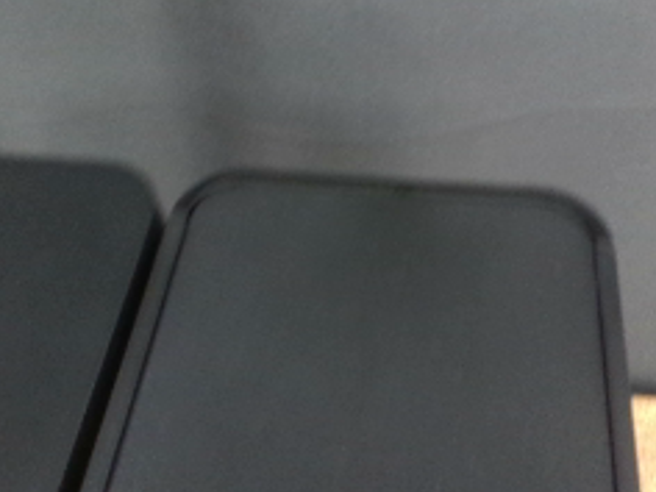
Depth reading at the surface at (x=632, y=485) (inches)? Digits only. 7.4
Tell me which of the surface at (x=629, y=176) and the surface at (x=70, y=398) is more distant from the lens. surface at (x=629, y=176)
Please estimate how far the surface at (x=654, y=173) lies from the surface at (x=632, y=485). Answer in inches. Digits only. 10.7
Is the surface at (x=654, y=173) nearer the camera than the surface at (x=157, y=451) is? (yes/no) no
